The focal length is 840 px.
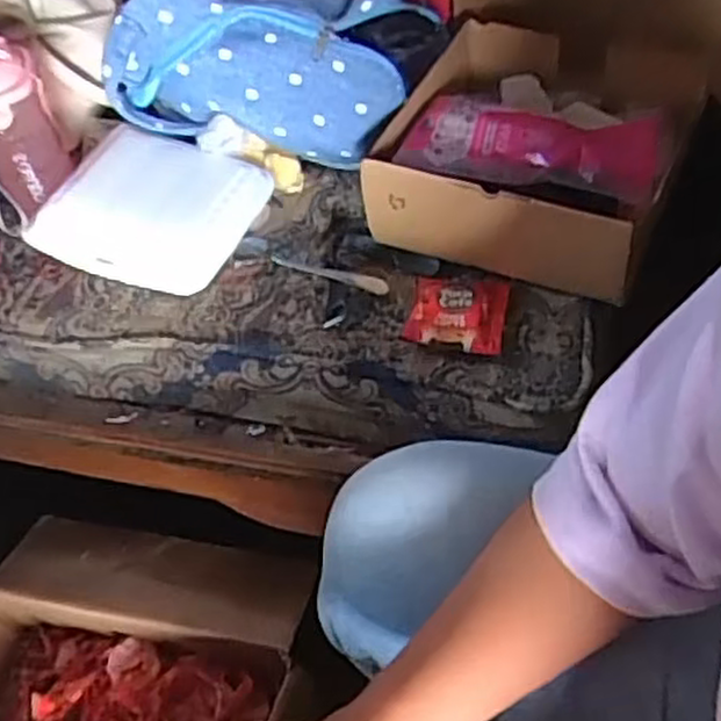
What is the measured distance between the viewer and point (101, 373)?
2.581 feet

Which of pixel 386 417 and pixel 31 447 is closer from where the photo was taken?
pixel 386 417

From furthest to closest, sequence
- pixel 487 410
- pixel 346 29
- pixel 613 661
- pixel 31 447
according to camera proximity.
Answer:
pixel 31 447
pixel 346 29
pixel 487 410
pixel 613 661

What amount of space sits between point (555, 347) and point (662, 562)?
12.16 inches

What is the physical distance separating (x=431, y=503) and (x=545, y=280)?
1.062 ft

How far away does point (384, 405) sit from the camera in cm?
71.8

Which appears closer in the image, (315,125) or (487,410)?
(487,410)

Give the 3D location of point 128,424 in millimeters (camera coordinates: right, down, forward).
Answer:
(-213, 59, 787)

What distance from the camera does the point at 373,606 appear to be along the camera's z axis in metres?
0.52

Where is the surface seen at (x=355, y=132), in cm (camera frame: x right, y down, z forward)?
(-0.4, -21.8, 80.9)

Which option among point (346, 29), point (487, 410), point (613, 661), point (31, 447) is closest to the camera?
point (613, 661)

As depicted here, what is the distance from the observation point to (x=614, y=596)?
431 mm

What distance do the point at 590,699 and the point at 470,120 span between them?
1.727ft

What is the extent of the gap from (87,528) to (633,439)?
0.68 meters

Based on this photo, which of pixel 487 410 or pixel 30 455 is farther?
pixel 30 455

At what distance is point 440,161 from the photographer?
76.8 centimetres

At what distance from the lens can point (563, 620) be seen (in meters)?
0.44

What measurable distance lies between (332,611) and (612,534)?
0.21 m

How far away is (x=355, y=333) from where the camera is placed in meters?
0.75

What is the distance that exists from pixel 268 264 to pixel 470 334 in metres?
0.21

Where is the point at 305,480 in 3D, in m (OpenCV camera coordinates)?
(-0.049, 0.108, 0.767)

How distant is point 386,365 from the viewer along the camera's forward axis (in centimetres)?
72.1

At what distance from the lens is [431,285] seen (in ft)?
2.56
